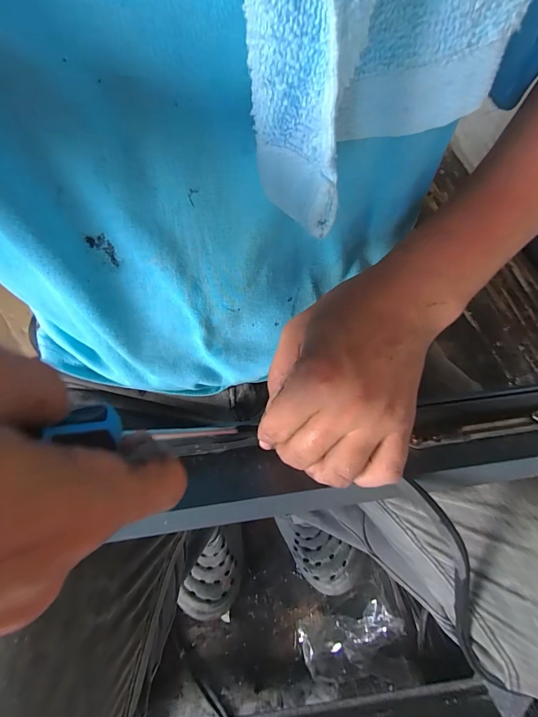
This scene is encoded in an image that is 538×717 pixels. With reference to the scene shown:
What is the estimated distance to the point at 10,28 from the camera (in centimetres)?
11.6

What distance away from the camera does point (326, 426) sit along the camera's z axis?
0.188 m

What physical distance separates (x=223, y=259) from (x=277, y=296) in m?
0.048

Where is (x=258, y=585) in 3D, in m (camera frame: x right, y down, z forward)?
(-0.018, 0.363, 0.574)

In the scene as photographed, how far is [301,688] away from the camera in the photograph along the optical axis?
0.527 metres

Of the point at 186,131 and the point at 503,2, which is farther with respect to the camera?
the point at 186,131

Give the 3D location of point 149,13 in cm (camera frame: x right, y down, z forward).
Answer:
(-4.1, -11.9, 12.4)

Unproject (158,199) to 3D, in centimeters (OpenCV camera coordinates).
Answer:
(-5.3, -7.6, 17.2)

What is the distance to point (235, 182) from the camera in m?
0.175

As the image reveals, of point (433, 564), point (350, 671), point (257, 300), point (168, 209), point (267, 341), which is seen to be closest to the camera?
point (168, 209)

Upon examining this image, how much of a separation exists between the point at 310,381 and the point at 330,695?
59.0cm

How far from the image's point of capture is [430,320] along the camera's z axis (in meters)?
0.203

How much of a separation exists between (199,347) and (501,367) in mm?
655

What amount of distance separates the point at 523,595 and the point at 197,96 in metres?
0.345

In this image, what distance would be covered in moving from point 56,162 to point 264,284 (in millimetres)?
118

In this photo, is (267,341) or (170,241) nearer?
(170,241)

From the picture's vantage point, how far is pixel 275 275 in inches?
8.72

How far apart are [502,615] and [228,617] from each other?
0.442m

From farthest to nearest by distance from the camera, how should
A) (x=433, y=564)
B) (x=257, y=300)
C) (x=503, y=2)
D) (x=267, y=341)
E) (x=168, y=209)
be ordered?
(x=433, y=564), (x=267, y=341), (x=257, y=300), (x=168, y=209), (x=503, y=2)

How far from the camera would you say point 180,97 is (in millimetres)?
145

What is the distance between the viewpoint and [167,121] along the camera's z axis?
151 millimetres

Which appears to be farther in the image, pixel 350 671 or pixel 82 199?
pixel 350 671

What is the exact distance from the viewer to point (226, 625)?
21.98 inches
